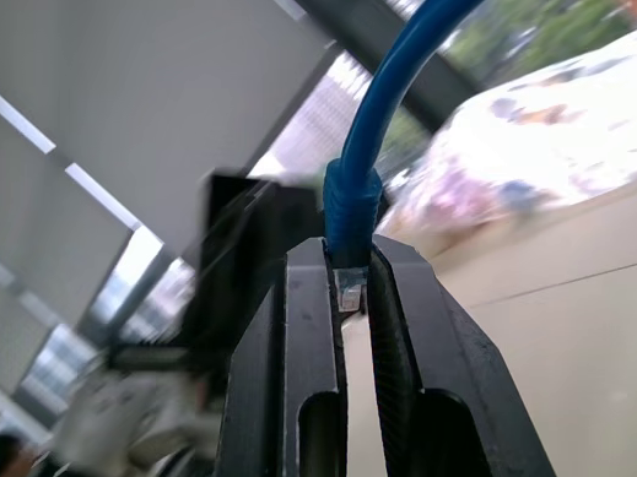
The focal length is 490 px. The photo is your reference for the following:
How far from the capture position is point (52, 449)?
0.229 metres

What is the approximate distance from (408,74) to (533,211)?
15.76 inches

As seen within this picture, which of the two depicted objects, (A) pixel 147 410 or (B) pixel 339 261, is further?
(A) pixel 147 410

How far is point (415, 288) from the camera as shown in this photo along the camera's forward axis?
0.076 metres

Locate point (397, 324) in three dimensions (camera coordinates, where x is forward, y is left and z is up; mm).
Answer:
(71, -11, -12)

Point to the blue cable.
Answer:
(436, 31)

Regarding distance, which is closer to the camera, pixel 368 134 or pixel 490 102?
pixel 368 134

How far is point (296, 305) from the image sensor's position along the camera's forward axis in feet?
0.235

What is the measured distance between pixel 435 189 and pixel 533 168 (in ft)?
0.375

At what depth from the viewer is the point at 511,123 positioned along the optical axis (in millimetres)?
497

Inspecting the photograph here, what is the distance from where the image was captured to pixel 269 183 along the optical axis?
16.5cm

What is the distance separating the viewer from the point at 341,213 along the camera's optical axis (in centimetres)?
8.6

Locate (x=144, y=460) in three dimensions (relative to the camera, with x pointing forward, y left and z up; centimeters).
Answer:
(22.4, 8.1, -10.3)

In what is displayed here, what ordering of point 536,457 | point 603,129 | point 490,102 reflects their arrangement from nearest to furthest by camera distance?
point 536,457
point 603,129
point 490,102

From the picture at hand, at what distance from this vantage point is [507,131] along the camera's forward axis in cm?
49.4

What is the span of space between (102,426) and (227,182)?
126 millimetres

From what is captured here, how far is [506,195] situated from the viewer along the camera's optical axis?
45.7 cm

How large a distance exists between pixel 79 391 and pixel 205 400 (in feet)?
0.251
